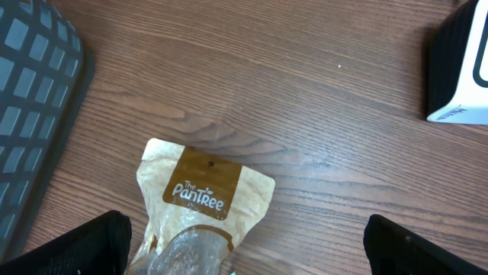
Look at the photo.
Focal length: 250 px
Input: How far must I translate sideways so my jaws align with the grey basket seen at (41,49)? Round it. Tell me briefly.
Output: About 0.19 meters left, I think.
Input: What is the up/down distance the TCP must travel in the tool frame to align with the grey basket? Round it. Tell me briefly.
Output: A correction of 0.05 meters up.
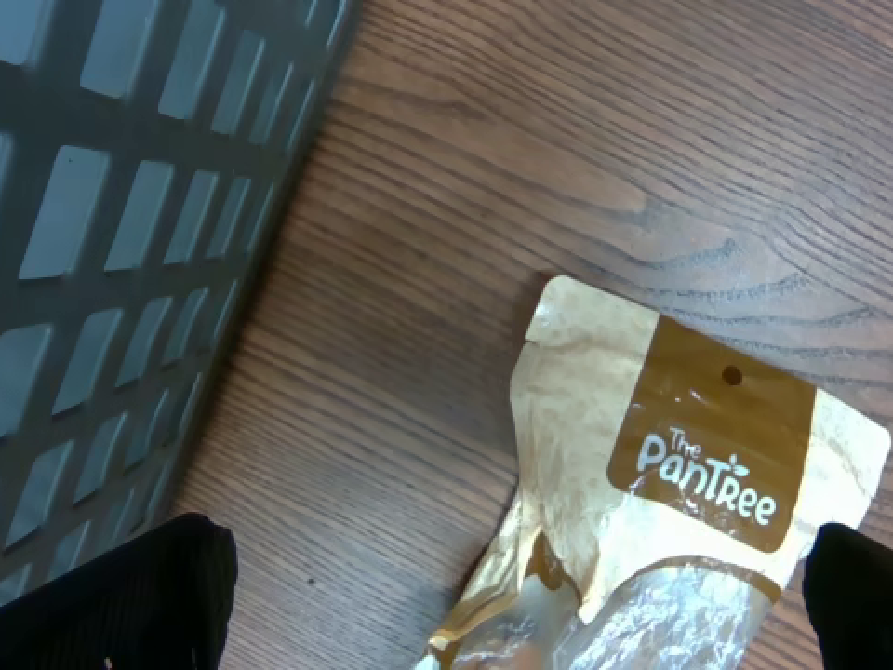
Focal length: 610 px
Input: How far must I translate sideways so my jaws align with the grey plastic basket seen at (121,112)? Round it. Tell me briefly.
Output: About 0.07 meters left, I think.
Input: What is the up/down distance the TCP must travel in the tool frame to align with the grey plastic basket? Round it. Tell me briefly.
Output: A correction of 0.06 meters up.
